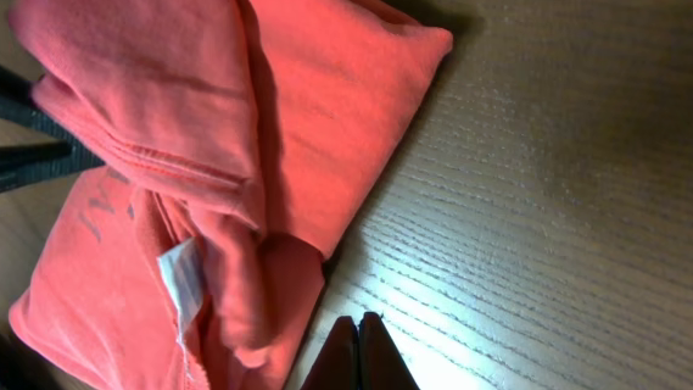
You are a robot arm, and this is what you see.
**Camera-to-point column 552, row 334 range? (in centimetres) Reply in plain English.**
Close to 16.0 centimeters.

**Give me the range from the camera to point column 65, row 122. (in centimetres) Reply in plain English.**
Approximately 16.4 centimeters.

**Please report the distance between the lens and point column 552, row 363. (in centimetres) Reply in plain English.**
Point column 552, row 363 sits about 16.1 centimeters away.

